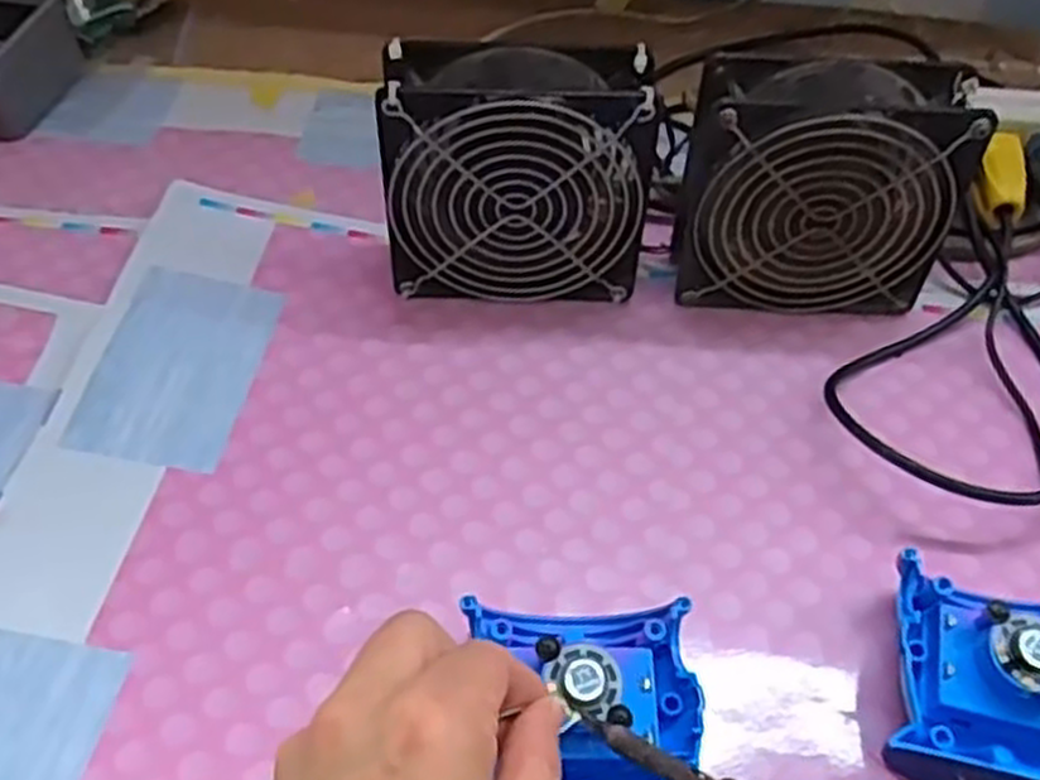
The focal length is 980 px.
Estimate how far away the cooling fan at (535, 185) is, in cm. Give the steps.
Opposite edges: (379, 160), (656, 160)
True size ≈ 13.0 cm
Size in the image = 656 − 379 = 277 px
Depth = focal length × true size / size in the image = 980 × 13.0 / 277 = 46.0 cm
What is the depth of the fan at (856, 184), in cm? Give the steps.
Opposite edges: (684, 168), (979, 166)
True size ≈ 13.9 cm
Size in the image = √((979 − 684)² + (168 − 166)²) = 295 px
Depth = focal length × true size / size in the image = 980 × 13.9 / 295 = 46.2 cm
